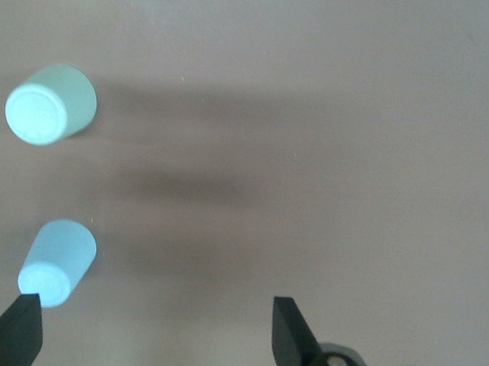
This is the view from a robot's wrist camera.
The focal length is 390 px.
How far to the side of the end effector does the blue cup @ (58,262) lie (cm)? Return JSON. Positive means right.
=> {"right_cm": -12.3}
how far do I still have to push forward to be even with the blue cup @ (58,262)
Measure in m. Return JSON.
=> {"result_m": 0.243}
